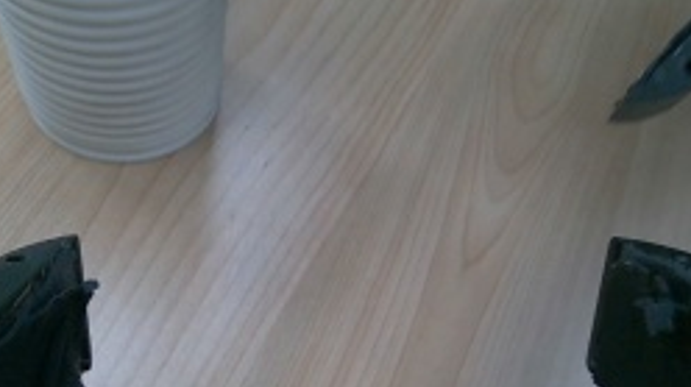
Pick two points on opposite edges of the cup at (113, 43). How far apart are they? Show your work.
Physical size ~ 6.5 cm
Edge pixels: (6, 43), (221, 43)
Size in pixels = 221 - 6 = 215 px
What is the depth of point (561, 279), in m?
0.216
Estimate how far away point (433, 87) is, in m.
0.249
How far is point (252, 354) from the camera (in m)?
0.190
